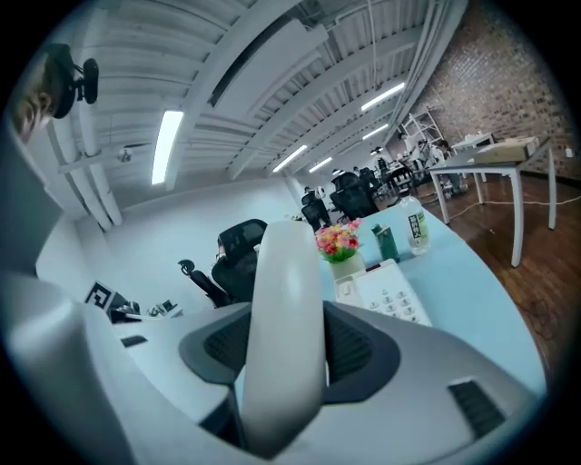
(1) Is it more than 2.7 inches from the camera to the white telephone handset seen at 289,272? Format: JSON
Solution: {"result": true}
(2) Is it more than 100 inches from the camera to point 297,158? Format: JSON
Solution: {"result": true}
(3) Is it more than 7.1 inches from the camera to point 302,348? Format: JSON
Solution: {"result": false}
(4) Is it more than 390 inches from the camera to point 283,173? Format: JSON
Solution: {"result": false}
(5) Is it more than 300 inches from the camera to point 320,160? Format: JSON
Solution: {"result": false}
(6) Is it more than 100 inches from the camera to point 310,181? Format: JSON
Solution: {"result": true}
